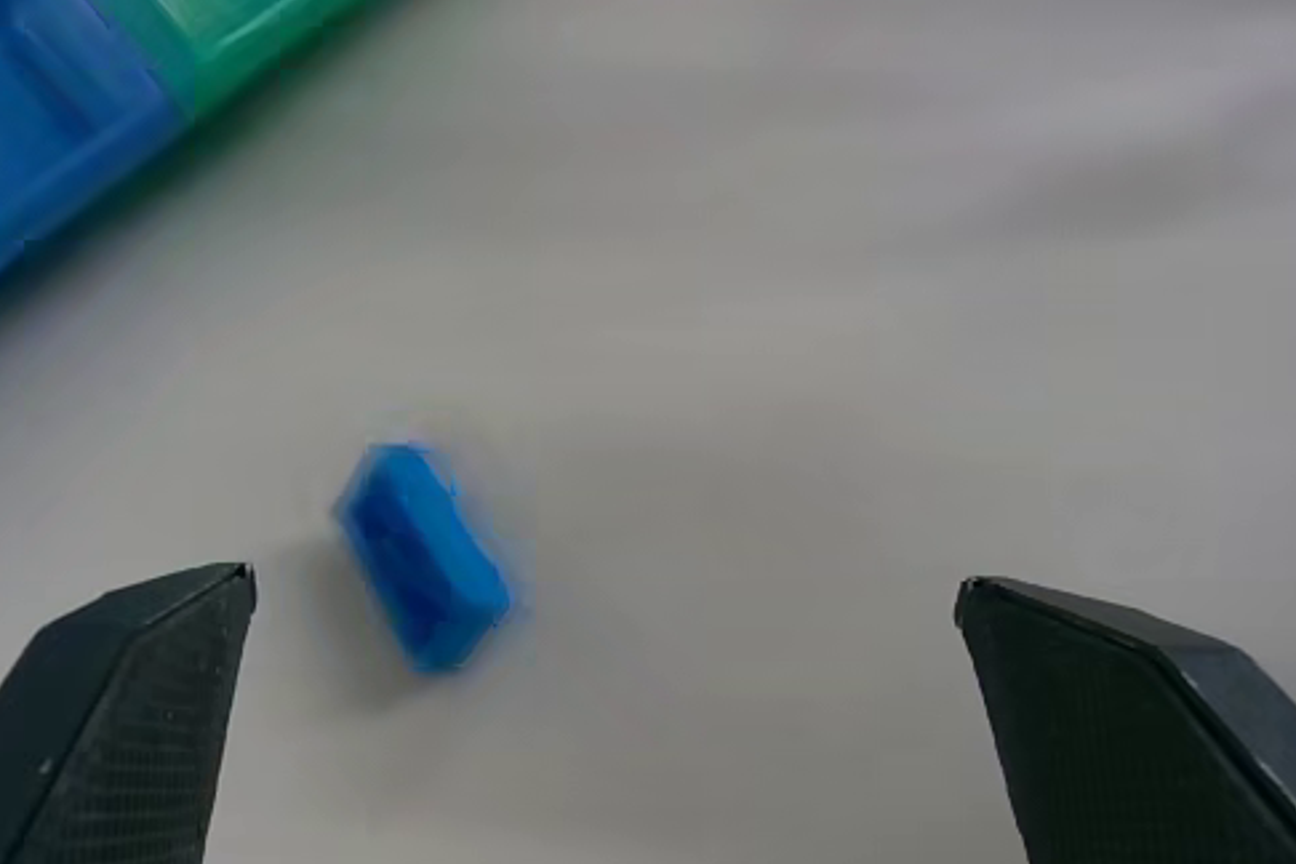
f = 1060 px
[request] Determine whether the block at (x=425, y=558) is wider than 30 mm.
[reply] no
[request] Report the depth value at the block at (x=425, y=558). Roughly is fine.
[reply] The estimated depth of the block at (x=425, y=558) from the camera is 152 mm.
